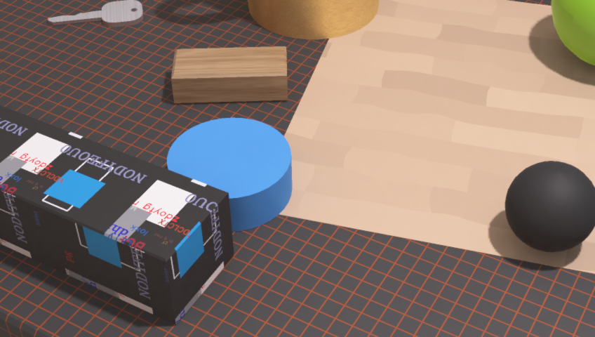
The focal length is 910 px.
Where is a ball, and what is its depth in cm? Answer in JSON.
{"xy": [551, 206], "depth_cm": 37.8}
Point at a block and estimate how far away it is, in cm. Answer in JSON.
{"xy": [229, 74], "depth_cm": 47.8}
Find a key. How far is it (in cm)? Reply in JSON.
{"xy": [107, 15], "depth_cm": 55.3}
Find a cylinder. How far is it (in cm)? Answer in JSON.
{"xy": [238, 166], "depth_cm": 41.8}
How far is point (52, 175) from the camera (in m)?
0.388
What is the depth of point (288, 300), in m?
0.385
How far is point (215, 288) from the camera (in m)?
0.391
